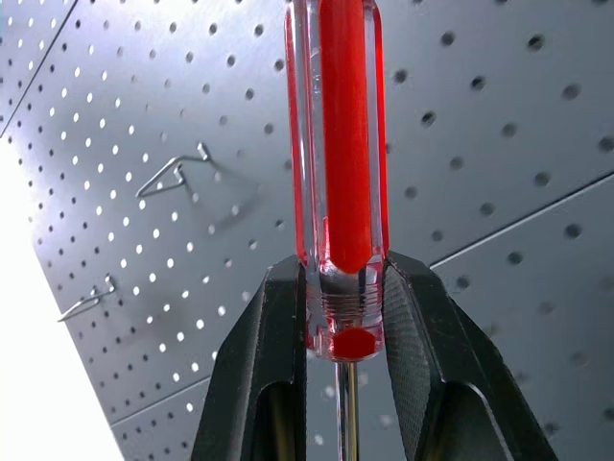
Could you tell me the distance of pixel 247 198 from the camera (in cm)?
24.1

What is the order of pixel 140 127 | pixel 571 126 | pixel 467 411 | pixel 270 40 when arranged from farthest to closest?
pixel 140 127 > pixel 270 40 > pixel 571 126 > pixel 467 411

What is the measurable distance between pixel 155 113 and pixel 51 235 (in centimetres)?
17.7

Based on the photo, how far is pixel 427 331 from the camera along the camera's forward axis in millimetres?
66

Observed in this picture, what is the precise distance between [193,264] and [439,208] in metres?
0.17

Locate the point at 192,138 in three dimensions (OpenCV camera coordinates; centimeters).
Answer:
(-7.6, -6.3, 25.6)

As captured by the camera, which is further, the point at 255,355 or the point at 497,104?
the point at 497,104

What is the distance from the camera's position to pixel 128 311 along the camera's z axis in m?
0.30

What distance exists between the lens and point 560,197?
0.525 ft

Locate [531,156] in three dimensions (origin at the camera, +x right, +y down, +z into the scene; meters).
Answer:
(0.100, -0.033, 0.163)

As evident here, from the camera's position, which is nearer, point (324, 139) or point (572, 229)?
point (324, 139)

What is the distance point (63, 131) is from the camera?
1.054 ft

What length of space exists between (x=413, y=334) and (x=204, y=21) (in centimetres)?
23.7

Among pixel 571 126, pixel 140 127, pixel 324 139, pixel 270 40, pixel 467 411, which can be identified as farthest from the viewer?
pixel 140 127

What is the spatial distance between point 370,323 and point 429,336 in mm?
29

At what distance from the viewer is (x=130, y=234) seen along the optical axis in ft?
0.96

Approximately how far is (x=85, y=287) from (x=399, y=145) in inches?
11.62

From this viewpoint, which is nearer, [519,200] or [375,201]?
[375,201]

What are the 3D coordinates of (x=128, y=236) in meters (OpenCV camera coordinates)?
(-0.139, 0.004, 0.295)

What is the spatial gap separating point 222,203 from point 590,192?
199 mm

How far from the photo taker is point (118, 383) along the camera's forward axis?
12.80 inches

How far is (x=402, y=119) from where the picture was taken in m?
0.19

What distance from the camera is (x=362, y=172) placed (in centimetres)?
8.7
